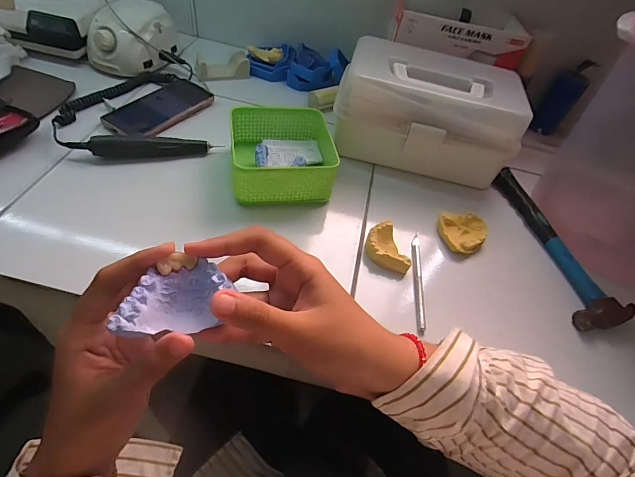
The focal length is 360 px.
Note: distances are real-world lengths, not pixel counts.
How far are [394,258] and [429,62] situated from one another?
11.59 inches

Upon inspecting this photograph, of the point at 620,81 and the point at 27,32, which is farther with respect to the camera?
the point at 27,32

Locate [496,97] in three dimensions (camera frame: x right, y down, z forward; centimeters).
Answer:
(24.0, -18.9, 48.3)

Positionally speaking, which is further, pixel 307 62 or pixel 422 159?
pixel 307 62

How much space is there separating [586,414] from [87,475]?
1.060 feet

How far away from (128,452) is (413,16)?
0.617 meters

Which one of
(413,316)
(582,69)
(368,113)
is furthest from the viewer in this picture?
(582,69)

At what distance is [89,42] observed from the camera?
58.3 cm

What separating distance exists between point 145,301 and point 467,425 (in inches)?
8.22

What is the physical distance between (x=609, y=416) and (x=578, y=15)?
0.572 m

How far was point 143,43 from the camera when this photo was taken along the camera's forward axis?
58.6cm

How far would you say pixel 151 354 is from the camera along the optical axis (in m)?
0.196

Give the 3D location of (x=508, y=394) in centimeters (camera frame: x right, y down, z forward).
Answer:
(12.6, 10.3, 23.8)

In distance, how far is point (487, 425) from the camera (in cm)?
23.1

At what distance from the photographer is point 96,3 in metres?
0.592

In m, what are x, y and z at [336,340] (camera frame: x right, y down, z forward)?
(0.011, 0.058, 0.204)

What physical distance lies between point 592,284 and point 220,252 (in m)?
0.445

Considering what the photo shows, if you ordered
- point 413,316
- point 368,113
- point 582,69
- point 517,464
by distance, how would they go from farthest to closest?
point 582,69, point 368,113, point 413,316, point 517,464

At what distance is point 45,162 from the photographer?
1.568ft

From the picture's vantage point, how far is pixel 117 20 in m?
0.570

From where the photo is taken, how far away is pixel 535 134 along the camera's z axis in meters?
0.645

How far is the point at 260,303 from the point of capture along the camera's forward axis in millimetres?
197
